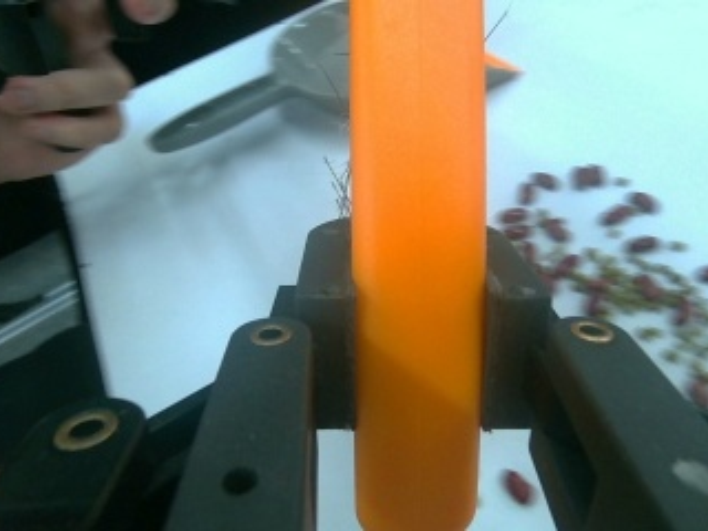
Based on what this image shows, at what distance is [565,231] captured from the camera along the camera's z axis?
0.26 metres

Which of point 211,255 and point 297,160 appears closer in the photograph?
point 211,255

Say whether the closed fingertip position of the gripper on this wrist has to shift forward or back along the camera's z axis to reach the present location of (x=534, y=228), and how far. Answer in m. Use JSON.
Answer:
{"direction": "forward", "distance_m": 0.148}

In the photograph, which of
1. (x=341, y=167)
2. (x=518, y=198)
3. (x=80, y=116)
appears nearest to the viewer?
(x=80, y=116)

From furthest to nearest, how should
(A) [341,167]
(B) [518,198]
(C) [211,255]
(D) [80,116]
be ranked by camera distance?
(A) [341,167]
(C) [211,255]
(B) [518,198]
(D) [80,116]

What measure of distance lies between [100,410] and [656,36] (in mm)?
426

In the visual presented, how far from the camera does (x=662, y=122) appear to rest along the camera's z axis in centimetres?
29.0

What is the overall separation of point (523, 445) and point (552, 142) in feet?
0.63

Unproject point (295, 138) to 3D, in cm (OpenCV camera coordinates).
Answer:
(-4.4, -9.5, 36.2)

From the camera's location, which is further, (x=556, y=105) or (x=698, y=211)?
(x=556, y=105)

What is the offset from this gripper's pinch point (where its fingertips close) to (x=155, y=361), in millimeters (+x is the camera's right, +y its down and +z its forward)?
(-118, 45, 149)

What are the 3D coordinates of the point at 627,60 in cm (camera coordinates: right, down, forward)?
(19.5, -14.6, 33.6)

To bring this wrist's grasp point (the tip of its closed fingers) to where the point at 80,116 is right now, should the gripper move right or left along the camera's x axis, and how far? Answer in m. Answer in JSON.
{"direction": "left", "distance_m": 0.148}

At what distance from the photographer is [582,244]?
0.810 ft

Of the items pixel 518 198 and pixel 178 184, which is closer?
pixel 518 198

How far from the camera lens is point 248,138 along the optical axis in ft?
1.23

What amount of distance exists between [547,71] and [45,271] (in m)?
1.60

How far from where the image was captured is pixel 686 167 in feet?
0.86

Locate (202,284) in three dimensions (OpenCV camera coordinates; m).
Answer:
(-0.090, 0.011, 0.289)

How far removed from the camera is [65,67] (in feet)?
0.76

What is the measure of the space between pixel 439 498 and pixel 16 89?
0.24 metres

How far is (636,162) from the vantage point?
0.27 m

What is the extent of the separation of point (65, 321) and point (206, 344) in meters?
1.34

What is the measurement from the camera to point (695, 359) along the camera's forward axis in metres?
0.20

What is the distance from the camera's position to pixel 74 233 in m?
0.35

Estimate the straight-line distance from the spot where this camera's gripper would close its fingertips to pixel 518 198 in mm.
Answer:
190

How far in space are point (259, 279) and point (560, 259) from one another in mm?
165
